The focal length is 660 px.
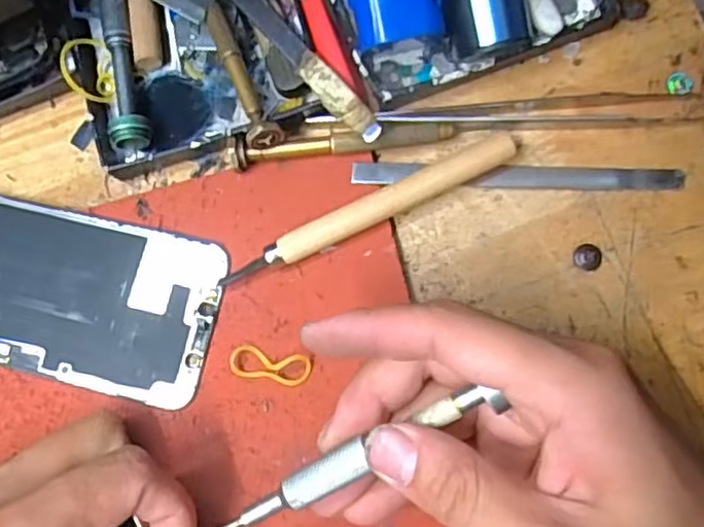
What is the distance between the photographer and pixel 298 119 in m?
0.277

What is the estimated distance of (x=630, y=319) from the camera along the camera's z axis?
0.837 ft

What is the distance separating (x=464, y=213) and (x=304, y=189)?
0.066m

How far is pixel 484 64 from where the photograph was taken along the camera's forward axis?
10.25 inches

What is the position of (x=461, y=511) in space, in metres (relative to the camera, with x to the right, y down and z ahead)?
(0.031, 0.070, 0.187)

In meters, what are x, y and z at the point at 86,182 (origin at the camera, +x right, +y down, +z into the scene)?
(-0.116, -0.035, 0.288)

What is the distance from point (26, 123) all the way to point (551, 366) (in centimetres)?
24.8

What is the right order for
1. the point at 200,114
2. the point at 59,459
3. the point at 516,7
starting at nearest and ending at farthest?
the point at 59,459 < the point at 516,7 < the point at 200,114

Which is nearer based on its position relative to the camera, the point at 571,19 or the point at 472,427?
the point at 472,427

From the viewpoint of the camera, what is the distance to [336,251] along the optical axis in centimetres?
26.7

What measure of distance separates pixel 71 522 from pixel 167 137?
15.5cm

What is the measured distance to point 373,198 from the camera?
258 mm

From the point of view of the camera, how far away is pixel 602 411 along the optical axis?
6.89 inches

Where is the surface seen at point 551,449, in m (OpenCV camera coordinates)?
(0.055, 0.052, 0.183)

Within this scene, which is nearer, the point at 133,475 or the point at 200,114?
the point at 133,475

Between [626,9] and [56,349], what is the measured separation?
0.898 ft

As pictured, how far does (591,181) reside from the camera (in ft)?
0.872

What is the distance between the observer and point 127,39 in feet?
0.919

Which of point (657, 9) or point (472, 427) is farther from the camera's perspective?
point (657, 9)

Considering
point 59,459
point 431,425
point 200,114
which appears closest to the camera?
point 431,425

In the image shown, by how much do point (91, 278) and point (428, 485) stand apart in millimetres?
164

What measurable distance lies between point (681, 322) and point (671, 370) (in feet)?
0.061

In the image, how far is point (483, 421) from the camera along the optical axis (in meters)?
0.220
